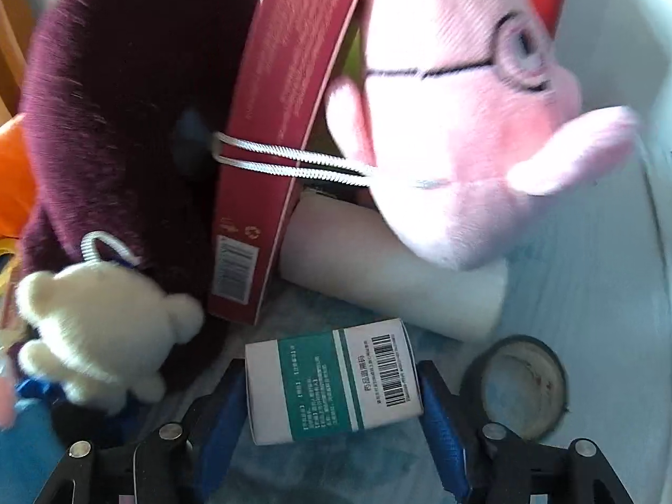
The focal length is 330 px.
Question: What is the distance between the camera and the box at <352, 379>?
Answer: approx. 4.1 inches

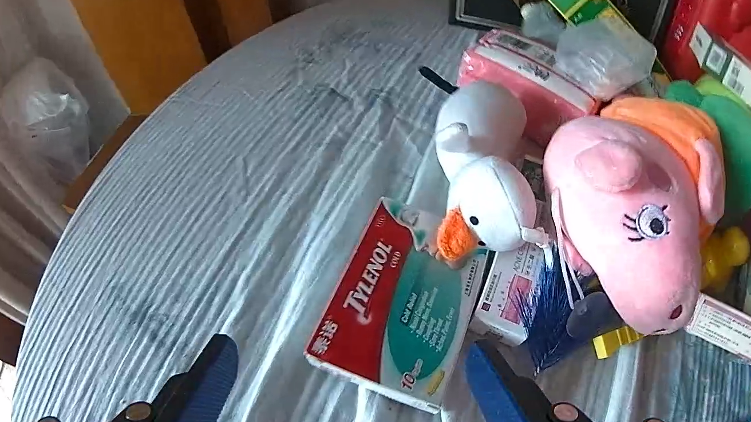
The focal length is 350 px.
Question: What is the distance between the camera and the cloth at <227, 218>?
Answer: approx. 9.4 inches

